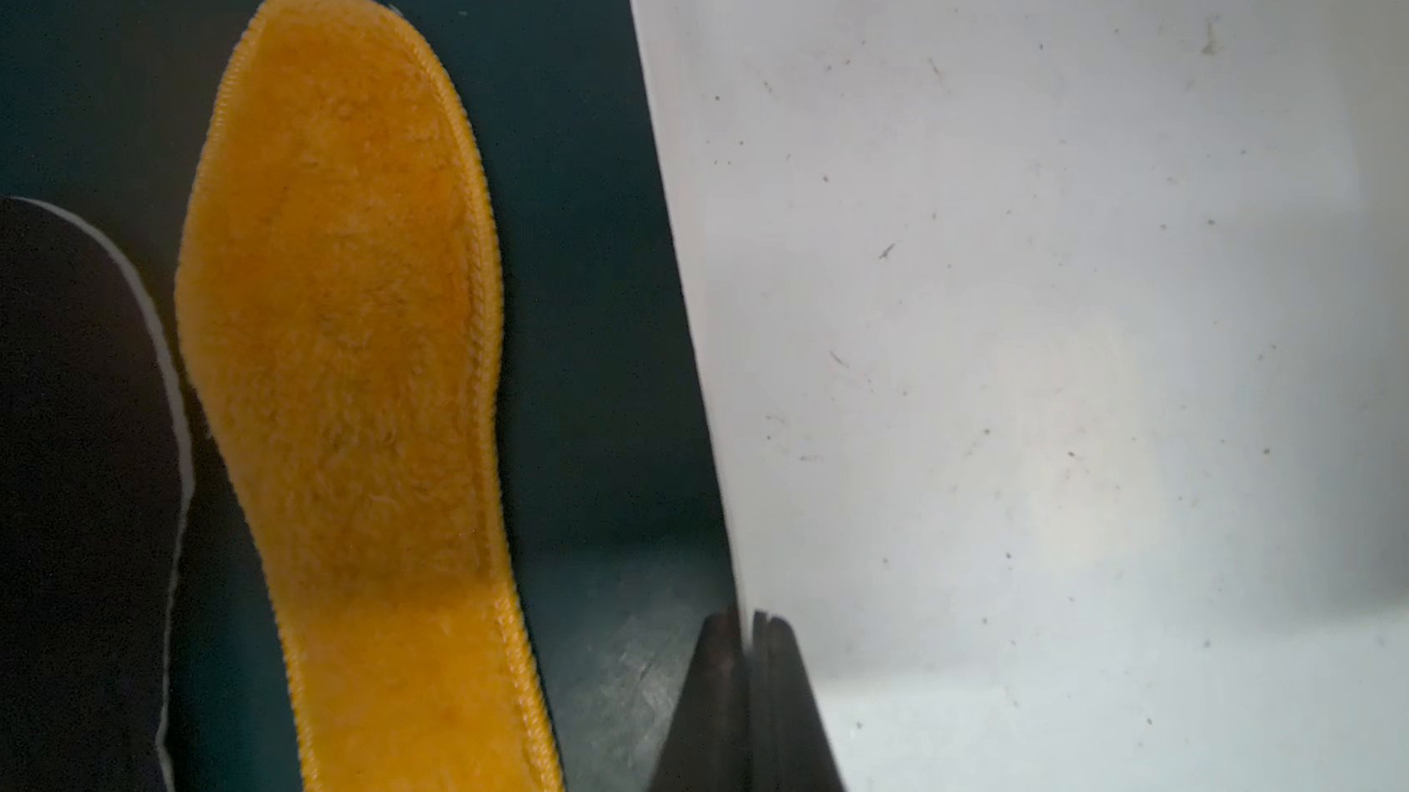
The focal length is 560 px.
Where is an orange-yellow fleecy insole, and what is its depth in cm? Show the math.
Pixel: (340, 298)
Edges: (218, 444), (491, 411)
Apparent size = √((491 - 218)² + (444 - 411)²) = 275 px
True size ≈ 6.8 cm
Distance from the camera = focal length × true size / apparent size = 560 × 6.8 / 275 = 13.8 cm
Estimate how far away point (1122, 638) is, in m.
0.143
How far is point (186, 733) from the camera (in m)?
0.142
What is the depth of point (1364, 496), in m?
0.145
